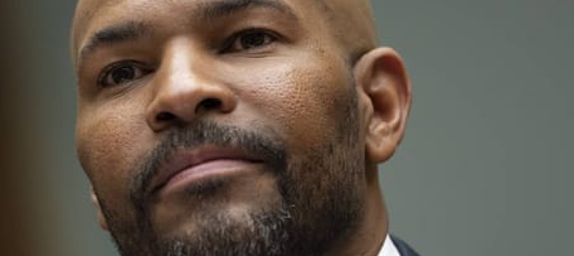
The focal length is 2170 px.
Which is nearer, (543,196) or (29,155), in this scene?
(543,196)

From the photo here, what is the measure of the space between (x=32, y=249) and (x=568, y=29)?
2.44 m

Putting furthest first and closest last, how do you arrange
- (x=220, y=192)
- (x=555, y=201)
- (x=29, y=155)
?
(x=29, y=155), (x=555, y=201), (x=220, y=192)

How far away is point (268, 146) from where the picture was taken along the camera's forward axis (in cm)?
414

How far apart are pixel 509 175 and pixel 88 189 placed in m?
2.46

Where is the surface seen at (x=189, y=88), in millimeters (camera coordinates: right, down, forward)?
(-186, -74, 4128)

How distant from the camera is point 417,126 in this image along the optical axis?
660cm

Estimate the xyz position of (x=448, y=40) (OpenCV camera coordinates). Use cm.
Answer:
(48, -26, 649)

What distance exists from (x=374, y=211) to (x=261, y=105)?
605mm

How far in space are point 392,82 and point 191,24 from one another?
67 cm

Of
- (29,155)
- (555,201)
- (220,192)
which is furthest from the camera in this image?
(29,155)

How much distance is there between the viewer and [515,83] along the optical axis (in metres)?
6.27

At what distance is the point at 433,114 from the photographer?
257 inches

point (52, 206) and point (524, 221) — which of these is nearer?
point (524, 221)

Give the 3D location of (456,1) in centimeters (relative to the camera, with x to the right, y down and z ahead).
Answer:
(50, -37, 645)

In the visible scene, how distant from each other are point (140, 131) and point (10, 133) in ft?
11.7

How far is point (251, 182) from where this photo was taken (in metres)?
4.12

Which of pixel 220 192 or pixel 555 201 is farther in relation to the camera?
pixel 555 201

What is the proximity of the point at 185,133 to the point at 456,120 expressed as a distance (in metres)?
2.39

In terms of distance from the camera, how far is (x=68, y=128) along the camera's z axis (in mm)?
8344

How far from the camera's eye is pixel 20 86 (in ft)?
26.1

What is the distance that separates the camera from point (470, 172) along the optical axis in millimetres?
6442

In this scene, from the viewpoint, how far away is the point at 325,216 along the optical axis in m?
4.34
